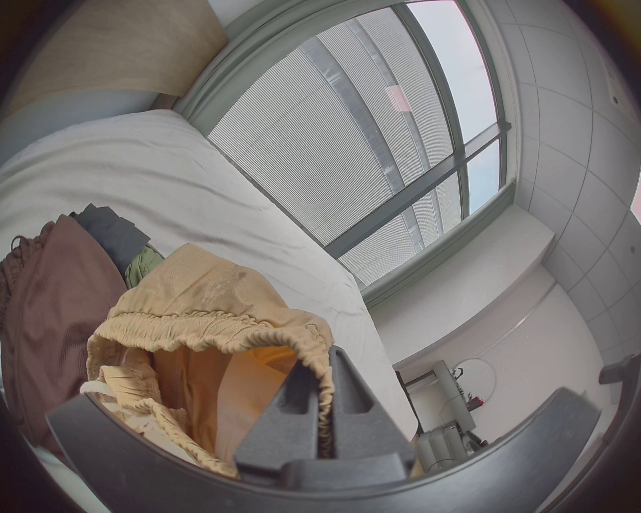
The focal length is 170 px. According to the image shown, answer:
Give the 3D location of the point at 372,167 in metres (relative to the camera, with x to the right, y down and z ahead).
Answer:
(0.417, -0.711, 1.266)

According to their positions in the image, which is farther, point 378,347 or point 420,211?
point 420,211

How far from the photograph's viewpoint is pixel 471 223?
165.8cm

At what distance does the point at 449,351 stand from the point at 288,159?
304.0cm

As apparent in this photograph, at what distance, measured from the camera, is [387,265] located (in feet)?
6.33

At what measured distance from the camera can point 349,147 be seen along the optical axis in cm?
112.2

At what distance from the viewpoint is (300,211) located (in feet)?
4.48

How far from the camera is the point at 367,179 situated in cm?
132.7

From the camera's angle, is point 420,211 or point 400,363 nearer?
point 420,211

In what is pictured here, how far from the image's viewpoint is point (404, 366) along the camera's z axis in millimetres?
2108

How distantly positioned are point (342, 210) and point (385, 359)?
1.22 m

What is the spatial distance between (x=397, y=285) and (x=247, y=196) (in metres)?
1.90

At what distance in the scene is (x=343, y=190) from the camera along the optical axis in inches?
52.96

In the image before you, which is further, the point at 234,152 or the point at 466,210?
the point at 466,210

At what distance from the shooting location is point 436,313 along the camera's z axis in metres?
1.78

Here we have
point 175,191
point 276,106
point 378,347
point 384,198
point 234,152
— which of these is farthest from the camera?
point 384,198

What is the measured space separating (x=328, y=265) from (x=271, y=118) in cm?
107.3

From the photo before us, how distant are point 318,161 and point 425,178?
102.0 cm

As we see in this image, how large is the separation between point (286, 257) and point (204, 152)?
25.87 inches

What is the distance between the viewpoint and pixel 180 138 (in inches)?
20.71

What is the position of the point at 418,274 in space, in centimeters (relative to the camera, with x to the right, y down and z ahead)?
(122.4, 22.9, 198.7)

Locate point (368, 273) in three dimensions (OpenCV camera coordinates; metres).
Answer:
(0.548, 0.197, 1.933)

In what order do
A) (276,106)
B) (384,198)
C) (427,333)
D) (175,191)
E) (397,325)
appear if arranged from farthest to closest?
(397,325), (427,333), (384,198), (276,106), (175,191)
